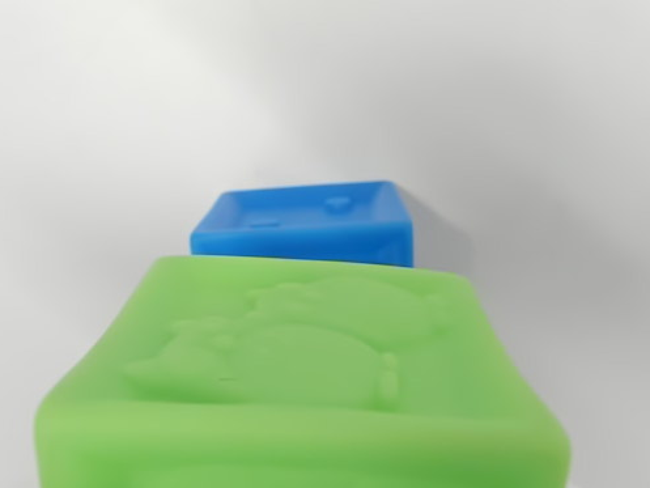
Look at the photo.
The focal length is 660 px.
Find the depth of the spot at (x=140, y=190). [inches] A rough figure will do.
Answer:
8 inches.
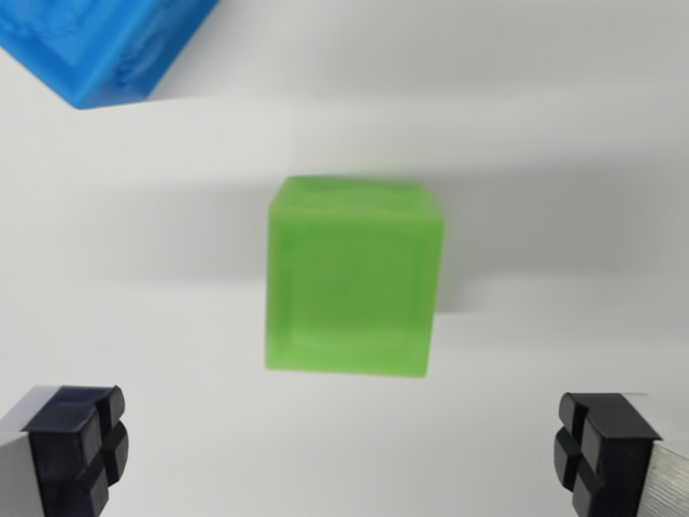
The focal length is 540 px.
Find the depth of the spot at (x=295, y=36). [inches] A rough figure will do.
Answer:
8 inches.
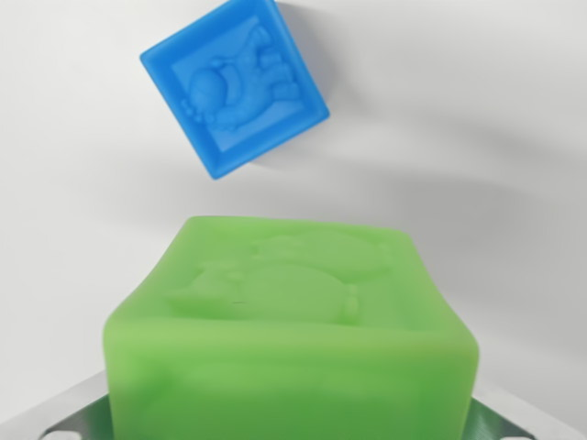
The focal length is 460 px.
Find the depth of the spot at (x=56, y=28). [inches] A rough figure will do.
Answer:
9 inches.
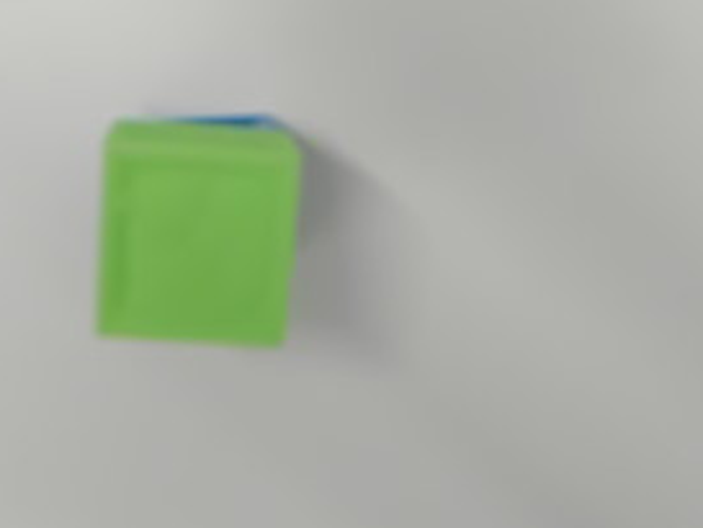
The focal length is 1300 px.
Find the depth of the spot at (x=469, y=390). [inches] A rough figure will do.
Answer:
19 inches.
